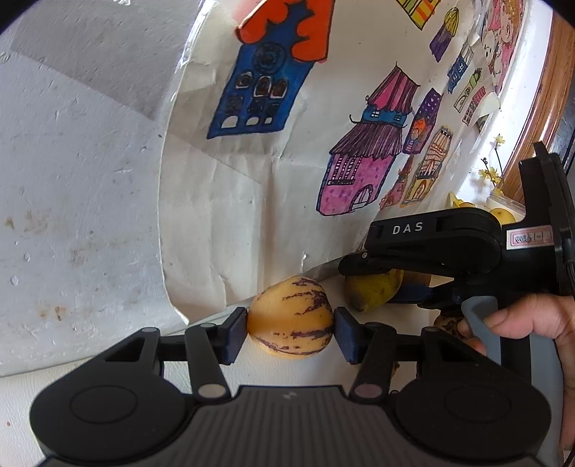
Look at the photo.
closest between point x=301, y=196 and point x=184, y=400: point x=184, y=400
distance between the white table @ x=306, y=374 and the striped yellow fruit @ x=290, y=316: 5.6 centimeters
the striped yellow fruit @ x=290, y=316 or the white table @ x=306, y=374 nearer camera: the striped yellow fruit
